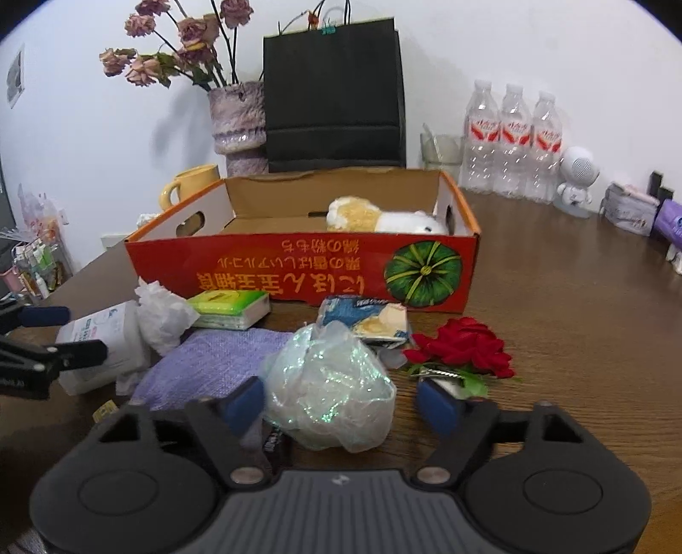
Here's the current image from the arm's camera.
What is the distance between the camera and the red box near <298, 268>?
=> 25.0 cm
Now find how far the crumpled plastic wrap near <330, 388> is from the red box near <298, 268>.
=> 14.2 cm
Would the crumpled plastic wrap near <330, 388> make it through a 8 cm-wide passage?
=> yes
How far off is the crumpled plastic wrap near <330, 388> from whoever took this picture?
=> 12.7 cm
